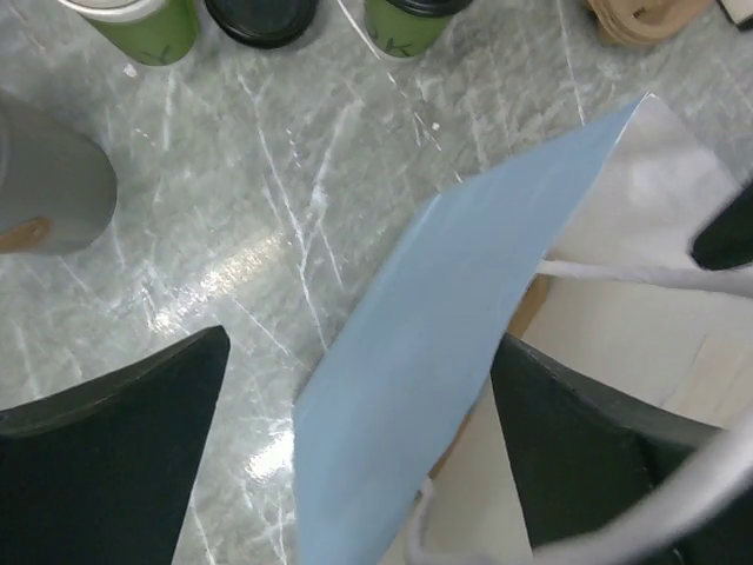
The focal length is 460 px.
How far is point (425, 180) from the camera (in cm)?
40.8
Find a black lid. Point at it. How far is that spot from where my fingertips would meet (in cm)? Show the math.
Where the fingertips would meet: at (356, 340), depth ≈ 14.9 cm
Black lid: at (265, 24), depth ≈ 36.6 cm
Ahead = object depth − fingertip depth = 36.6 − 14.9 = 21.7 cm
Right of the fingertips ≈ -8.2 cm
Down from the fingertips ≈ -22.7 cm
Total distance = √(ahead² + right² + down²) = √(21.7² + (-8.2)² + (-22.7)²) = 32.5 cm
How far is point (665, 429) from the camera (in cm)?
7.2
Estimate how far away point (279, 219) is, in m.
0.392
